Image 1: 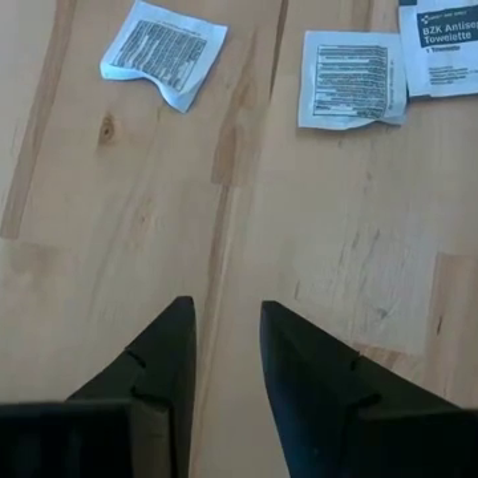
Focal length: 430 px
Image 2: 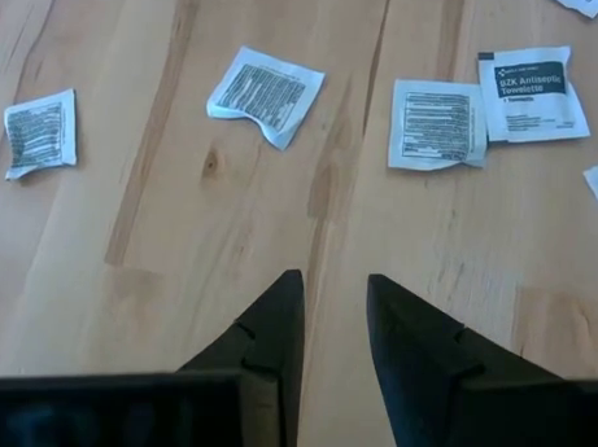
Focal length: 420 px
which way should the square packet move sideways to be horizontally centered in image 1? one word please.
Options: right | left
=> right
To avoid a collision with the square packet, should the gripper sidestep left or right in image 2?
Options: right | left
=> left
